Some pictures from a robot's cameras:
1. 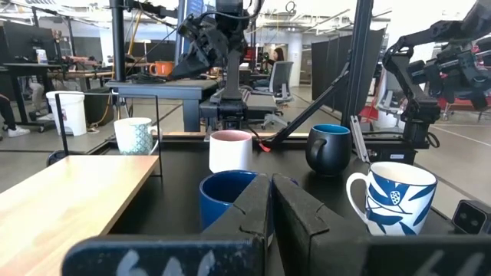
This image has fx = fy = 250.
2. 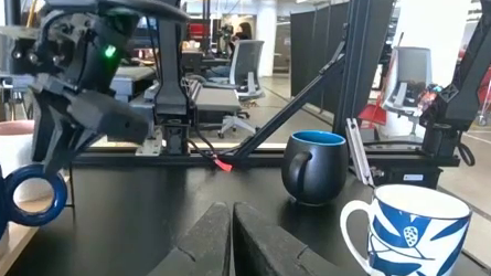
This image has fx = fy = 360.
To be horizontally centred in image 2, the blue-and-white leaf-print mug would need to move left.
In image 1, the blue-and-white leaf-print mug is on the right.
